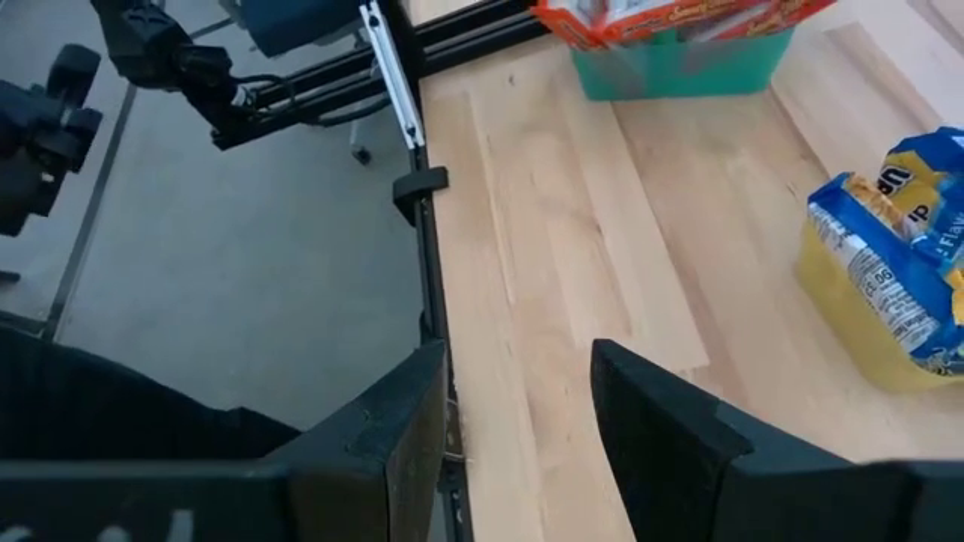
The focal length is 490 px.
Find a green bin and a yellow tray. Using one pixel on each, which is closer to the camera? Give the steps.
Green bin: pixel (665, 68), depth ≈ 44.3 cm
Yellow tray: pixel (881, 360), depth ≈ 29.6 cm
Compare the depths: 29.6 < 44.3
Closer to the camera: yellow tray
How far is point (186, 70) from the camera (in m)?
0.539
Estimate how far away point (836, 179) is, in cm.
28.1
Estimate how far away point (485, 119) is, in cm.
53.2
